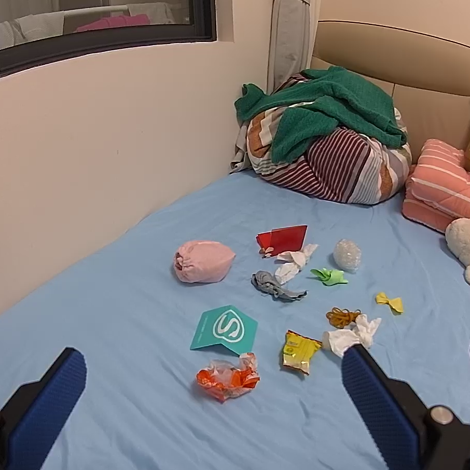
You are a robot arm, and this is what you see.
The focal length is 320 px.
(1) If the white tissue is going to bump into the teal card @ (224, 330) by moving sideways, it has to move which way in the picture, left or right?
Solution: Left
(2) Is a small leftward camera yaw a good way to centre the white tissue?
Solution: No
(3) If the yellow packet @ (298, 351) should be pushed toward the teal card @ (224, 330), do the fingers go on its left or right side in the camera image?
Solution: Right
